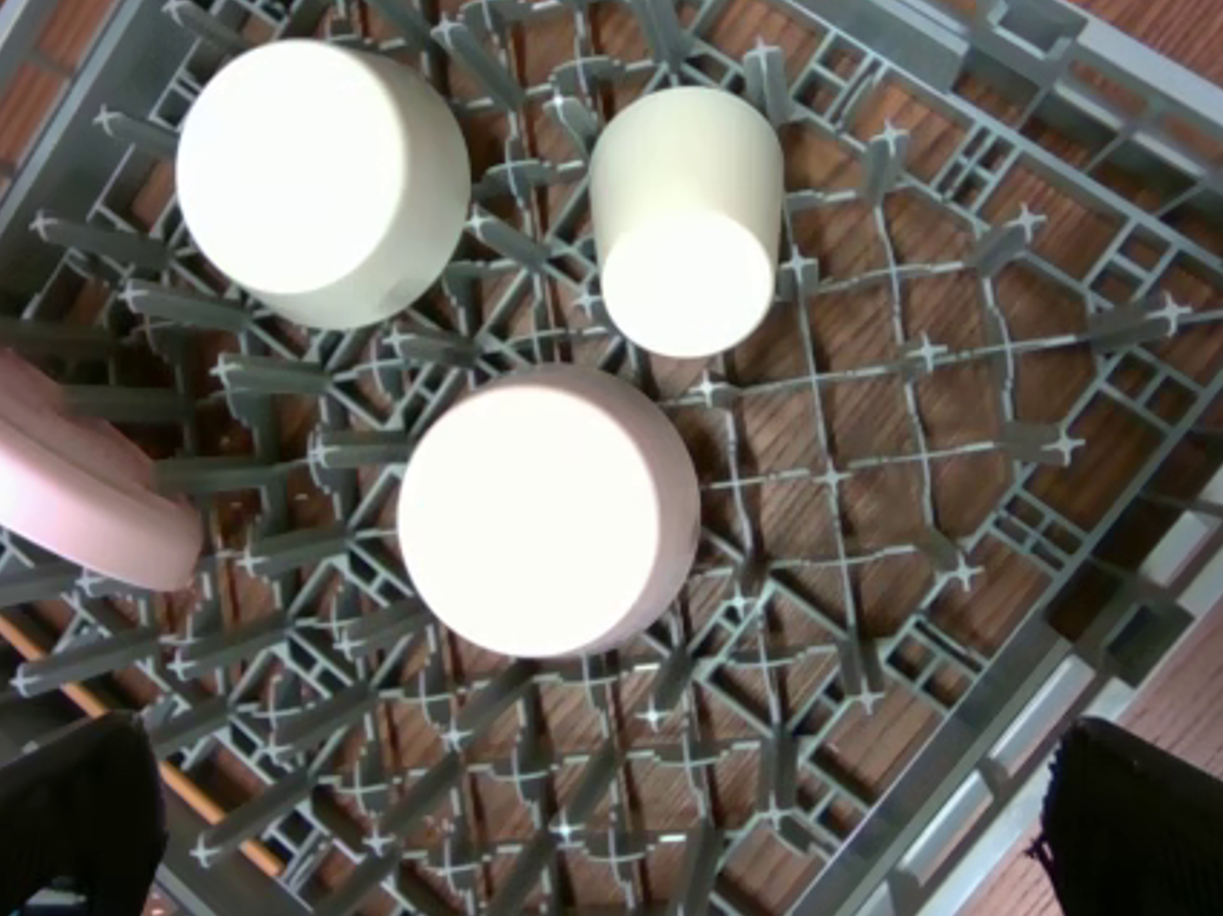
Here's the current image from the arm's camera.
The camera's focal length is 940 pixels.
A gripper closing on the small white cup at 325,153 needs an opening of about 113 millimeters.
